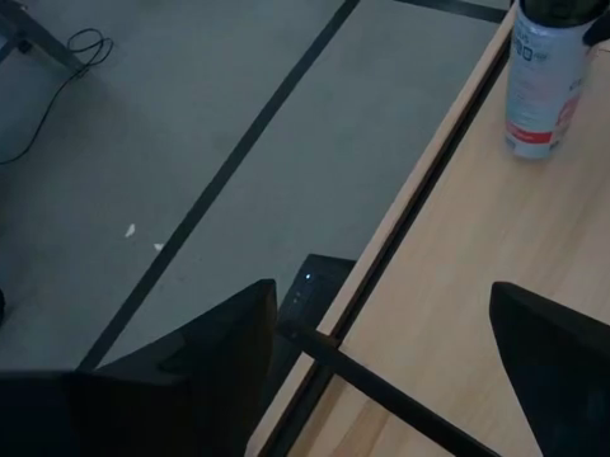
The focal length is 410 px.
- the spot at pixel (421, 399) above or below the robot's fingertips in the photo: Below
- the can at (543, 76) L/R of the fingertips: Right
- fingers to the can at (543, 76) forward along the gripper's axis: 8.2 inches
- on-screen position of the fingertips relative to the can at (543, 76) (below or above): Below
